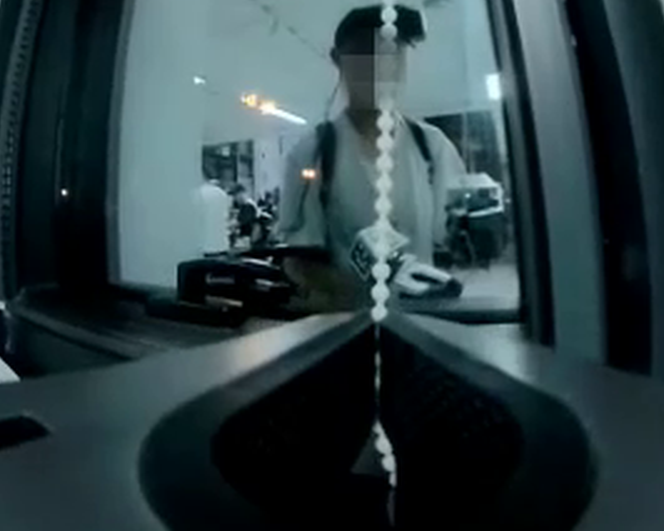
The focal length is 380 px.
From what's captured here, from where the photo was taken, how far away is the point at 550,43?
0.611ft

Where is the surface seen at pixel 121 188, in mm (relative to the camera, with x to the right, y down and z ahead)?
(-366, -112, 618)

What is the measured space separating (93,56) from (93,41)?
0.087ft

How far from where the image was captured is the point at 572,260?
0.21 metres

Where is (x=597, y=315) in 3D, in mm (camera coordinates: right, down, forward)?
(163, 42, 214)

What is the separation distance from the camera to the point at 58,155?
1.684 ft

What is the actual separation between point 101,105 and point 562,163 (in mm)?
676

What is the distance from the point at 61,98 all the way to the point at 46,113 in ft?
0.12

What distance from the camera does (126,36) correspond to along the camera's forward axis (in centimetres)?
56.5

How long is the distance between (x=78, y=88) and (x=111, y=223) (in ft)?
0.74

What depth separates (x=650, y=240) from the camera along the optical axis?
16.3 centimetres

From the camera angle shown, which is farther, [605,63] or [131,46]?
[131,46]

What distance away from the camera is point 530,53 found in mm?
193

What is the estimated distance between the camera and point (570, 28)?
0.18 metres

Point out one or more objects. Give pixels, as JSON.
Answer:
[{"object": "window", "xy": [258, 113]}]

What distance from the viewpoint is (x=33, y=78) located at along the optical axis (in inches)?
17.63

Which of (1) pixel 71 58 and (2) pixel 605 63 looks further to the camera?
(1) pixel 71 58
